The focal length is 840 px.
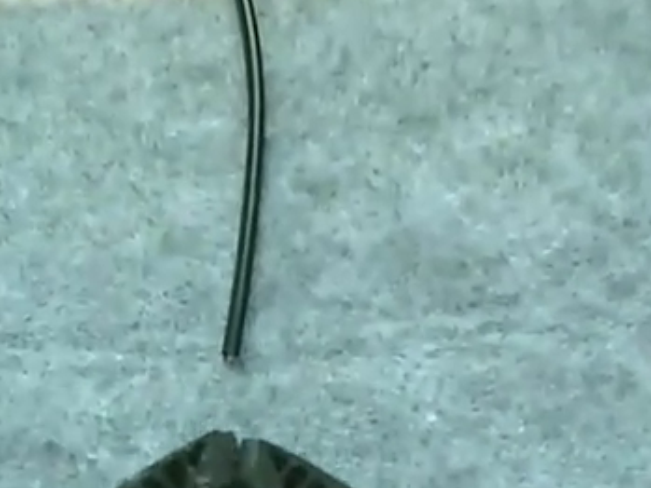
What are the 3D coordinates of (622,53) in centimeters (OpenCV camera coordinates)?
(6.2, -4.0, 18.3)

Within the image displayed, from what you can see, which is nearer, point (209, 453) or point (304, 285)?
point (209, 453)

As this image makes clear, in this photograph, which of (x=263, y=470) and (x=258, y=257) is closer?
(x=263, y=470)

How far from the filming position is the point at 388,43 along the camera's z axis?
7.35 inches

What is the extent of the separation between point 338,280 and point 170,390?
1.68 inches

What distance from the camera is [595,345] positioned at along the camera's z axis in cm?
17.1

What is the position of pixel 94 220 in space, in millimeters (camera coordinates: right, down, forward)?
(-50, -5, 183)

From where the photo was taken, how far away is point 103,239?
0.182 metres

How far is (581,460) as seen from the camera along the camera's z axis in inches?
6.59

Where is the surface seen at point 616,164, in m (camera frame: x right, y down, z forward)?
(0.060, -0.016, 0.178)

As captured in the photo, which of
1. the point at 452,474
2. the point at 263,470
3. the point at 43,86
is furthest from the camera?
the point at 43,86

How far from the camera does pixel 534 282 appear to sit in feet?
0.572

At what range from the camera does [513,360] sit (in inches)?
6.77

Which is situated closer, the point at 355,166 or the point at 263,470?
the point at 263,470

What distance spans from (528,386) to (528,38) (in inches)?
2.92

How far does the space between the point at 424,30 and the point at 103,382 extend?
0.103 meters

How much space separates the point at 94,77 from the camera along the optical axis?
7.45 inches

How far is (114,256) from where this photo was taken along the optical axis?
0.596ft

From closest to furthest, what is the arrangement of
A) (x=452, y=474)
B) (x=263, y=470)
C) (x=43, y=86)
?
(x=263, y=470)
(x=452, y=474)
(x=43, y=86)

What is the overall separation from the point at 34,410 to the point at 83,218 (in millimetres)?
43

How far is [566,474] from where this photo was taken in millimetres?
167

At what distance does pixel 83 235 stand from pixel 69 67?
38mm

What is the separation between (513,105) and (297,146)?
0.047 metres
